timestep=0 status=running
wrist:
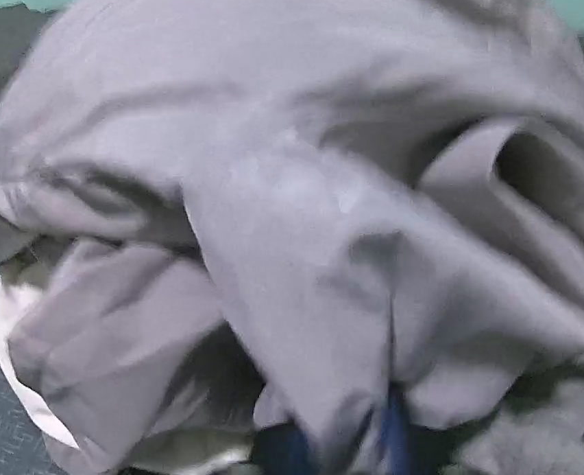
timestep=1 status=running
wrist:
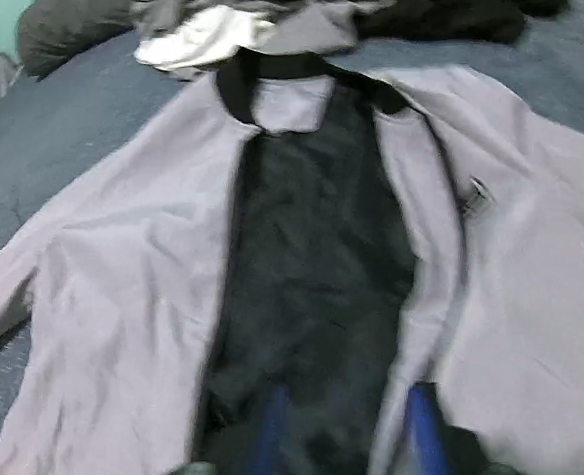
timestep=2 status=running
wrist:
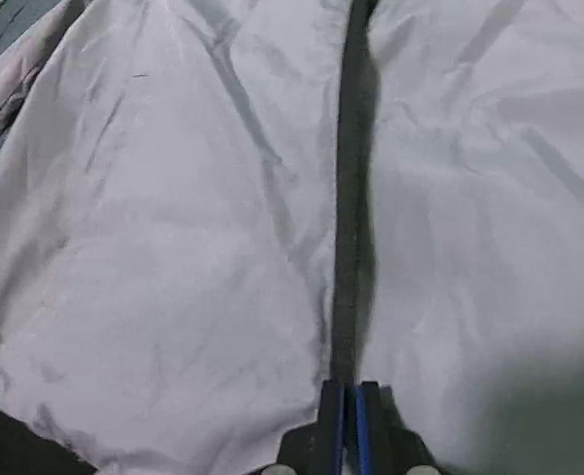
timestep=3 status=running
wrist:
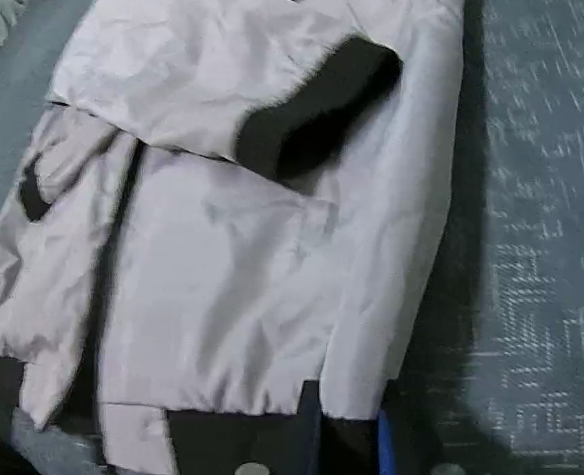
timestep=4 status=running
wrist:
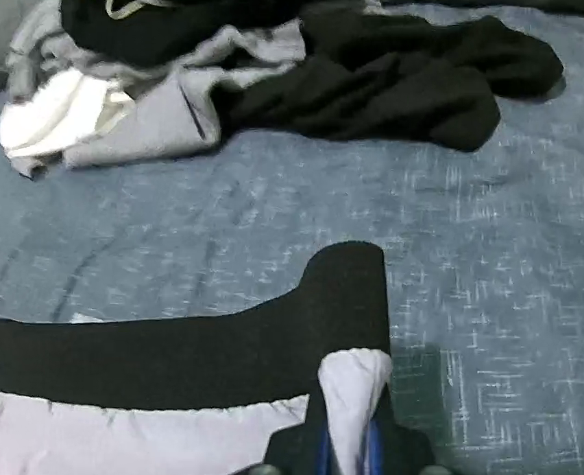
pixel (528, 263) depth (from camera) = 14.5 cm.
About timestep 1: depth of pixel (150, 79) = 65.9 cm.
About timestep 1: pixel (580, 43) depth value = 39.7 cm.
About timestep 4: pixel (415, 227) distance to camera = 17.1 cm.
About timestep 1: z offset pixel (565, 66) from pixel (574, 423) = 21.9 cm.
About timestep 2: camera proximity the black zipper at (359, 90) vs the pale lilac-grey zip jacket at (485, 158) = The pale lilac-grey zip jacket.
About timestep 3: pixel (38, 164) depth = 38.6 cm.
